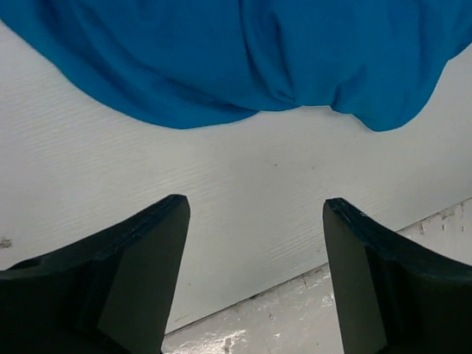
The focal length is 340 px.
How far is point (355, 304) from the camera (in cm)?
9.8
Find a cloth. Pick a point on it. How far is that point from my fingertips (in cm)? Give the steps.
Where the fingertips would meet: at (254, 203), depth ~ 14.9 cm
Cloth: at (179, 39), depth ~ 19.3 cm
Forward = object depth - fingertip depth = 19.3 - 14.9 = 4.4 cm
Right of the fingertips ~ -4.5 cm
Down from the fingertips ~ -8.9 cm
Distance = sqrt(forward**2 + right**2 + down**2) = sqrt(4.4**2 + (-4.5)**2 + (-8.9)**2) = 10.9 cm
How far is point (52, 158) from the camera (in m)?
0.23
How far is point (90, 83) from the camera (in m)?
0.21
